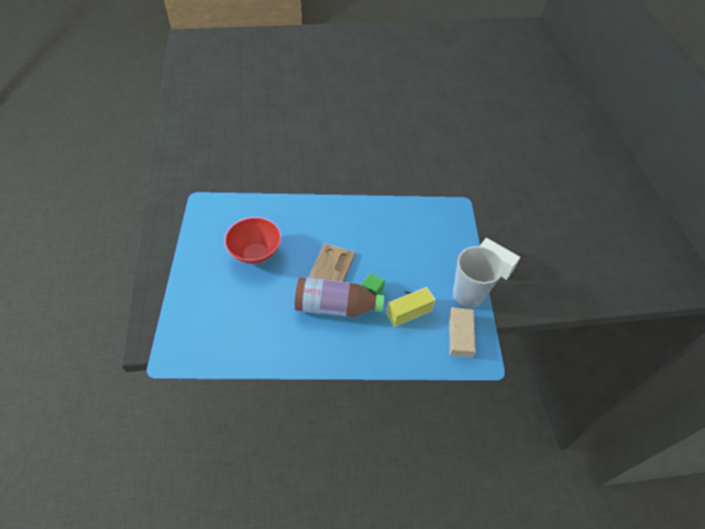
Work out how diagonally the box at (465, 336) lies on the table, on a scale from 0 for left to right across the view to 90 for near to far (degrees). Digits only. 84
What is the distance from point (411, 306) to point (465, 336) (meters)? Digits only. 0.110
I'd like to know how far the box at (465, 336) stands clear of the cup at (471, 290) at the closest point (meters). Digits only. 0.014
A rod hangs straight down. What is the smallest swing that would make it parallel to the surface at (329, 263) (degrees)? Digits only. 89
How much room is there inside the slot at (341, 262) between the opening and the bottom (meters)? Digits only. 0.007
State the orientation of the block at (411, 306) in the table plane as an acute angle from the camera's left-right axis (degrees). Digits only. 26
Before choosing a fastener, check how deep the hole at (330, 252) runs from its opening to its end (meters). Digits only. 0.005
